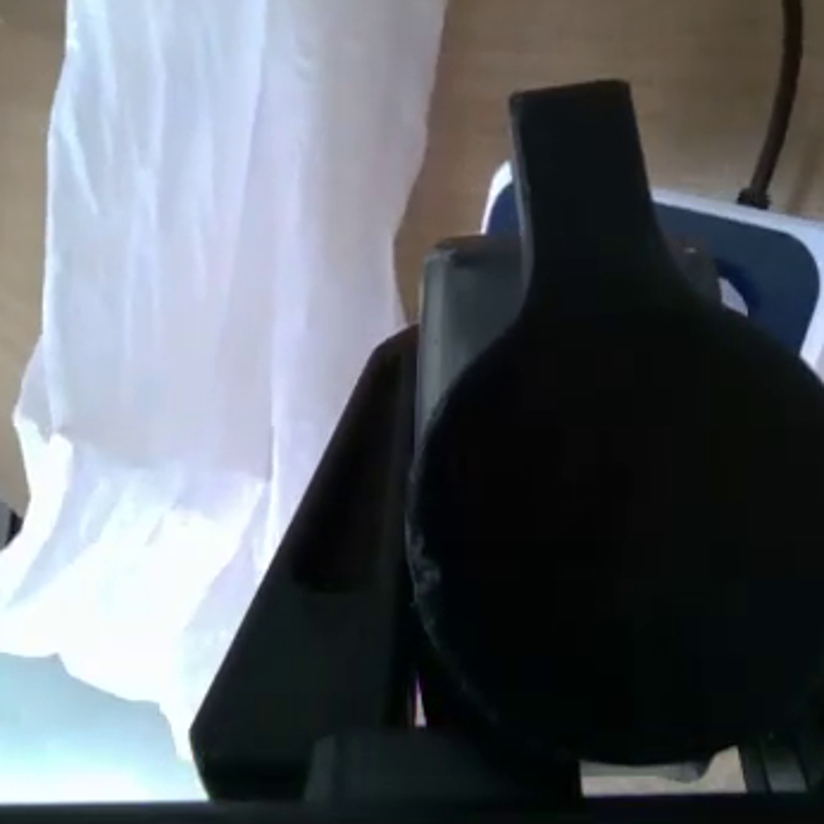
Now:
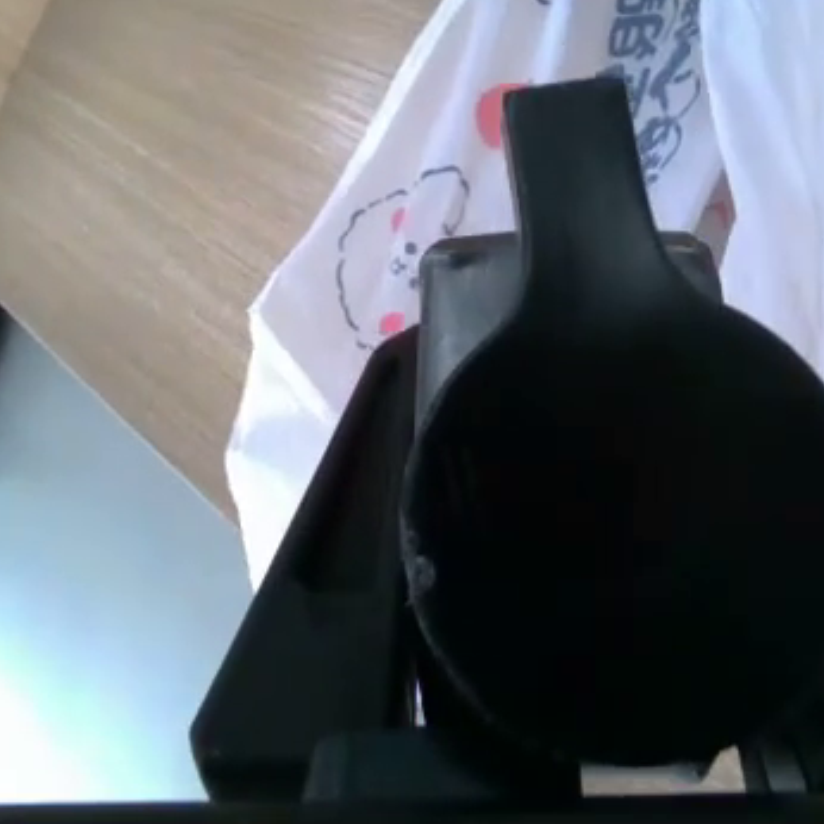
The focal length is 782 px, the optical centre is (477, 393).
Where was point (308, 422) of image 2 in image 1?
[35, 494]
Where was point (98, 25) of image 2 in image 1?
out of view
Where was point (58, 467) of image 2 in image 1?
hidden
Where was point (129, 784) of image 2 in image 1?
out of view
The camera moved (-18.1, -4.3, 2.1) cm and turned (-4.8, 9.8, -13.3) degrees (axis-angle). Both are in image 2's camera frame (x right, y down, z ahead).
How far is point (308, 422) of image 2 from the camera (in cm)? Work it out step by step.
Match in image 1: (35, 494)
Lens distortion: small
Corrected for the turn = (35, 494) rotated by (4.8, -9.8, 13.3) degrees = (-166, 303)
Parallax in x = -166 - 308 = -474 px
Pixels from centre = -166 - 477 = -643 px
Depth = (focal length · move right - pixels from centre · move ahead) / parallax = (782 · (-18.1) - (-643) · 2.1) / (-474) = (-14154.2 - (-1350.3)) / (-474) = -12803.9 / (-474) = 27.0 cm
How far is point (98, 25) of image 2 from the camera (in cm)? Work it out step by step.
Match in image 1: out of view, so can't triangulate
Depth ≈ 46.8 cm
